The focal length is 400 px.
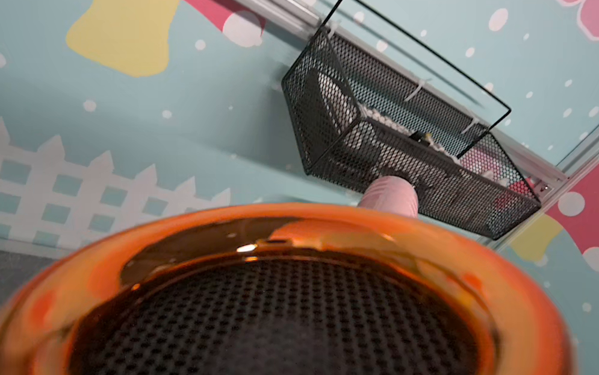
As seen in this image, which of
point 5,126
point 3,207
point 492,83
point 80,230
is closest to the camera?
point 5,126

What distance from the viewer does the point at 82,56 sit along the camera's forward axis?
1.414ft

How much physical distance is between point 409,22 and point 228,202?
1.177 feet

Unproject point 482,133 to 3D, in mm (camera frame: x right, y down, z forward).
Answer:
(293, -82, 665)

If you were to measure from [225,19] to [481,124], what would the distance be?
426mm

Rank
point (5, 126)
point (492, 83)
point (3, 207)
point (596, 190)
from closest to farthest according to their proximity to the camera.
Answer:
point (5, 126), point (3, 207), point (492, 83), point (596, 190)

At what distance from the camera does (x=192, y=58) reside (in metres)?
0.476

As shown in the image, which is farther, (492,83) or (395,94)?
(492,83)

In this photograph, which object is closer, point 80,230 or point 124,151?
point 124,151

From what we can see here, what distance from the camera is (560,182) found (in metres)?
0.853

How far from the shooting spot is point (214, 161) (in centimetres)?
57.5

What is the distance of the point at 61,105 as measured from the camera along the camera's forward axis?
1.493ft

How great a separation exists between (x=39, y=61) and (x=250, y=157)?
0.284 meters

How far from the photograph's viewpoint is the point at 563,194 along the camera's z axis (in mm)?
869

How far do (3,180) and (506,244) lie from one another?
95.6cm

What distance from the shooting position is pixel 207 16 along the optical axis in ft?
1.486

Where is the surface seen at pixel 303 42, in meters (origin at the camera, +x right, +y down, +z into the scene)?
(0.004, -0.174, 0.513)

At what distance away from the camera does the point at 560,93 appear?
2.405 ft

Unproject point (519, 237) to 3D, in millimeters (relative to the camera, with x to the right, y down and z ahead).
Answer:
(482, 103, 918)

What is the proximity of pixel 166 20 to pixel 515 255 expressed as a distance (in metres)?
0.840

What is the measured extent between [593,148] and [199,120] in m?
0.773

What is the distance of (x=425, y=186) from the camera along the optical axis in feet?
1.614

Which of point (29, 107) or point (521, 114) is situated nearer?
point (29, 107)
